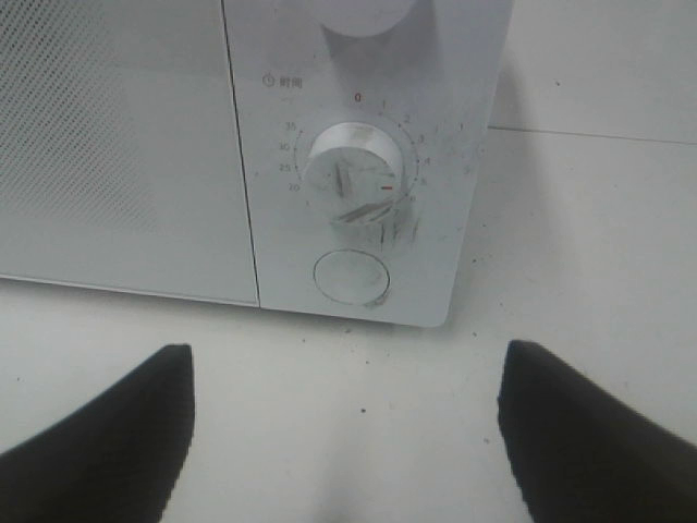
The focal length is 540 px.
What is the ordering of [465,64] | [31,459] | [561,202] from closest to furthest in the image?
[31,459]
[465,64]
[561,202]

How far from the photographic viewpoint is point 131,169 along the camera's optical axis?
231 mm

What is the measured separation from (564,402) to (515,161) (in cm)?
35.7

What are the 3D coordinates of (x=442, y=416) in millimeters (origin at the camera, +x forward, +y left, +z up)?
(249, -43, -80)

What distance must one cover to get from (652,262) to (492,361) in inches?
5.47

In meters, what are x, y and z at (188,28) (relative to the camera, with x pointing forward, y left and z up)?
(0.188, 0.055, 0.073)

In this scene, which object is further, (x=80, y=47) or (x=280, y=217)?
(x=280, y=217)

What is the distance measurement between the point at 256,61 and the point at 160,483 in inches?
5.54

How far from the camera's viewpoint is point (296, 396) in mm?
256

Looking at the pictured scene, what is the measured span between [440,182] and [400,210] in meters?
0.021

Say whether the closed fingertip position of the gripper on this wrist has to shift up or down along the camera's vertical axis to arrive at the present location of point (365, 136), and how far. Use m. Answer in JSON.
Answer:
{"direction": "up", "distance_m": 0.068}

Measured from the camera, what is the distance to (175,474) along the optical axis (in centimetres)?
10.8

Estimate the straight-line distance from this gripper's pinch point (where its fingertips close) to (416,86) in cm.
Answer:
11.1

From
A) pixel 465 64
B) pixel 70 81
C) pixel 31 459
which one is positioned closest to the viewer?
pixel 31 459

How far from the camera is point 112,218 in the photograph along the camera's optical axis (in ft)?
0.821

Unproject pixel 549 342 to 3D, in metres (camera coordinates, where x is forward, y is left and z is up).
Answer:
(0.285, -0.105, -0.053)

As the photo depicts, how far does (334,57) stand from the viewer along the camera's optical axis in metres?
0.186

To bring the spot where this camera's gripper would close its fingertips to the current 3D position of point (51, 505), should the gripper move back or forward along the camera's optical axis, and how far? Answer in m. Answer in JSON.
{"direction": "back", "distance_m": 0.057}

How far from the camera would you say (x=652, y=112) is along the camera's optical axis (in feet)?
1.625

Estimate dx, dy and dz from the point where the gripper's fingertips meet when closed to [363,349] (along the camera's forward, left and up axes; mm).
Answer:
(158, -7, -24)

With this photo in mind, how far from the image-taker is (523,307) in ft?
0.997

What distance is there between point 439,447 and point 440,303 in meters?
0.063

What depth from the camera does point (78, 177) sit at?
237mm

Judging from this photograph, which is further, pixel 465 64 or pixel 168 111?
pixel 168 111

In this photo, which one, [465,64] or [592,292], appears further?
[592,292]

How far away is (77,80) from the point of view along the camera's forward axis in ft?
0.680

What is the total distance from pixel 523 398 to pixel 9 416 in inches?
9.24
